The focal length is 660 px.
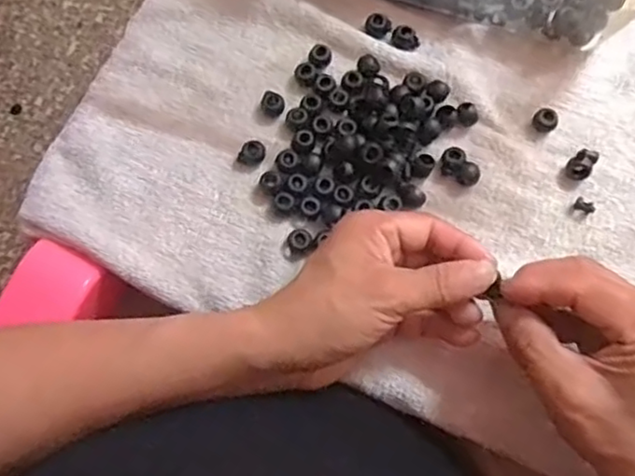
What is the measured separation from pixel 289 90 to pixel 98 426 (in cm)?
24.0

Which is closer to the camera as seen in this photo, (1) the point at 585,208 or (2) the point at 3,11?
(1) the point at 585,208

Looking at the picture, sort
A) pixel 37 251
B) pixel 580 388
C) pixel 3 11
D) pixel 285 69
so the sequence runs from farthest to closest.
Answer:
pixel 3 11 > pixel 285 69 > pixel 37 251 > pixel 580 388

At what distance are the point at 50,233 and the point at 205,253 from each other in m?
0.098

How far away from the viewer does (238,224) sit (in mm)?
422

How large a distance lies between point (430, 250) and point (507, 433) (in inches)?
4.91

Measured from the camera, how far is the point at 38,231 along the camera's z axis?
41.4 centimetres

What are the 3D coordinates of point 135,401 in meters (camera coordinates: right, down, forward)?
(-0.094, 0.085, 0.342)

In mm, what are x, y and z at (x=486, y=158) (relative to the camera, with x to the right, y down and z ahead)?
(110, -52, 437)

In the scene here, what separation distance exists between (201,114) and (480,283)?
0.701 ft

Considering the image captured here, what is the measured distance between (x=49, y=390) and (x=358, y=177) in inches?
8.53

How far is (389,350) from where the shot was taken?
1.332ft

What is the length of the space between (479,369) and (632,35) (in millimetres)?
253

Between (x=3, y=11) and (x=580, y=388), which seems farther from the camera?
(x=3, y=11)

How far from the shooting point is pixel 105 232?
1.358ft

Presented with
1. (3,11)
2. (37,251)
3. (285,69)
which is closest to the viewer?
(37,251)

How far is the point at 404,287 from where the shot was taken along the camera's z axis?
34.6 cm

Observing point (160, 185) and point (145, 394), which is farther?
point (160, 185)

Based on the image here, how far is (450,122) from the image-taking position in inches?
17.20

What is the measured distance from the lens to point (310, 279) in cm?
34.9

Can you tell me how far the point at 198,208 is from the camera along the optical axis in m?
0.425

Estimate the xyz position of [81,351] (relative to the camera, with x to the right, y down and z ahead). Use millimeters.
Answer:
(-122, 59, 341)

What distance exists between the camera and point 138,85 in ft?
1.449
